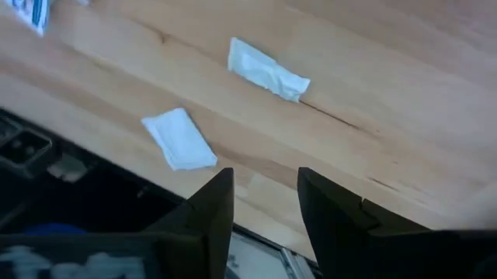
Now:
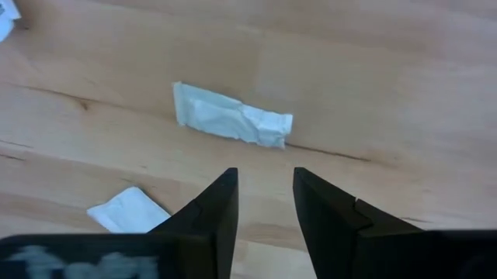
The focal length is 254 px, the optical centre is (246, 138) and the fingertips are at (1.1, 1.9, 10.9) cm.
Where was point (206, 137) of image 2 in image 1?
[244, 82]
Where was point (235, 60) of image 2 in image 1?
[279, 30]
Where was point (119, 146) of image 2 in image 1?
[179, 74]
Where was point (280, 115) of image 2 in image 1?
[301, 78]
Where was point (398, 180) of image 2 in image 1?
[376, 149]
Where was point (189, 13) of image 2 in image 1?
out of view
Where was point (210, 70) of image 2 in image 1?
[259, 34]
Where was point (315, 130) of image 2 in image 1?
[323, 95]
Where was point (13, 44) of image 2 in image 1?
out of view
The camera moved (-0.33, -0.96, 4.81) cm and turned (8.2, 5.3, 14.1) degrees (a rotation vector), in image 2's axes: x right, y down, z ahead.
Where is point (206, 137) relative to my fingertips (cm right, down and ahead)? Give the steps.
In image 1: (244, 82)
Lens distortion: small, but the point shifts too little to triangulate reliably
Estimated depth: about 13.0 cm
Right of the camera = (x - centre x) * depth / focal length = (206 - 246) * 13.0 / 254 = -2.0 cm
Down from the camera = (y - centre y) * depth / focal length = (137 - 138) * 13.0 / 254 = -0.1 cm
From the fingertips = (right, down, depth) - fingertips = (-2.0, -0.1, 13.0) - (1.1, 1.9, 10.9) = (-3.1, -2.0, 2.1) cm
If I closed now, would that point be between the fingertips? no
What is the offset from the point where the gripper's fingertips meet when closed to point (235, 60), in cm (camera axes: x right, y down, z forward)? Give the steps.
In image 1: (279, 30)
Lens distortion: small
With the camera's turn undone = (279, 30) rotated by (-8.2, -5.3, -14.1) degrees = (233, 69)
Shift in y = 69 - 60 = 9 px, too small to triangulate
Estimated depth: about 10.5 cm
Right of the camera = (x - centre x) * depth / focal length = (235 - 246) * 10.5 / 254 = -0.5 cm
Down from the camera = (y - centre y) * depth / focal length = (60 - 138) * 10.5 / 254 = -3.2 cm
From the fingertips = (right, down, depth) - fingertips = (-0.5, -3.2, 10.5) - (1.1, 1.9, 10.9) = (-1.6, -5.1, -0.4) cm
If I closed now, would that point be between the fingertips? no
